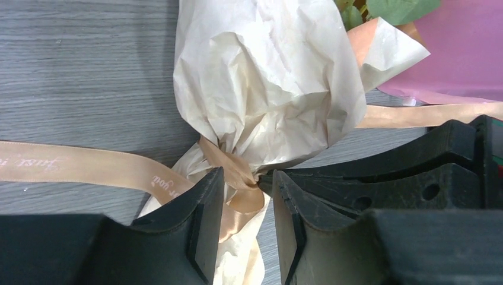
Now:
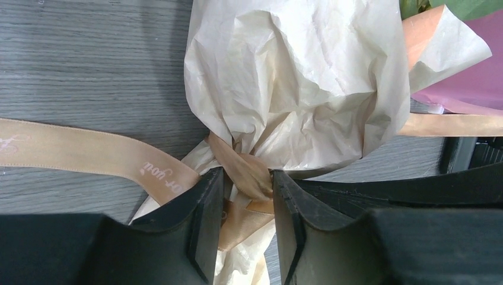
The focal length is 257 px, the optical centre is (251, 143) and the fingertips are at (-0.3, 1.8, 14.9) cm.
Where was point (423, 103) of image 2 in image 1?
[398, 97]
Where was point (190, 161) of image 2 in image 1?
[184, 160]
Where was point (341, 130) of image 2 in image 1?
[308, 126]
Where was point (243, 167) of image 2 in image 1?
[229, 164]
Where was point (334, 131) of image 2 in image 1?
[302, 127]
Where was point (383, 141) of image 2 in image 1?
[344, 132]
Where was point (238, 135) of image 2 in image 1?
[222, 135]
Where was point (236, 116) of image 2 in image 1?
[219, 119]
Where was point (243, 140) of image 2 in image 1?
[227, 140]
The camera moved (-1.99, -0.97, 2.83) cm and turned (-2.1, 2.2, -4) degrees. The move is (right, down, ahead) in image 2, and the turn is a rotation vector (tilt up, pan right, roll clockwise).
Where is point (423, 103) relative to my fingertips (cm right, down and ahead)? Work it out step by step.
Match in image 1: (398, 97)
Lens distortion: small
With the camera's turn undone = (398, 97) rotated by (2.1, -2.2, 4) degrees = (389, 98)
Parallax in x = 389 - 423 = -34 px
Pixels from centre = 389 - 251 = 138 px
Depth = (focal length * move right - pixels from centre * move ahead) / parallax = (257 * (-1.99) - 138 * 2.83) / (-34) = (-511.43 - 390.54) / (-34) = -901.97 / (-34) = 26.5 cm
Right of the camera: about 18.0 cm
Down from the camera: about -4.2 cm
From the fingertips = (right, down, depth) - fingertips = (18.0, -4.2, 26.5) - (-0.3, 1.8, 14.9) = (18.3, -6.0, 11.6) cm
Between the fingers? no
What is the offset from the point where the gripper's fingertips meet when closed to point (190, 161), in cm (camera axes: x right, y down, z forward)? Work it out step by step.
Match in image 1: (184, 160)
Lens distortion: small
With the camera's turn undone = (184, 160) rotated by (2.1, -2.2, 4) degrees = (173, 146)
Parallax in x = 173 - 190 = -17 px
Pixels from centre = 173 - 251 = -78 px
Depth = (focal length * move right - pixels from centre * move ahead) / parallax = (257 * (-1.99) - (-78) * 2.83) / (-17) = (-511.43 - (-220.74)) / (-17) = -290.69 / (-17) = 17.1 cm
Right of the camera = (x - centre x) * depth / focal length = (190 - 251) * 17.1 / 257 = -4.1 cm
Down from the camera = (y - centre y) * depth / focal length = (161 - 143) * 17.1 / 257 = 1.2 cm
From the fingertips = (right, down, depth) - fingertips = (-4.1, 1.2, 17.1) - (-0.3, 1.8, 14.9) = (-3.8, -0.6, 2.2) cm
Between the fingers? no
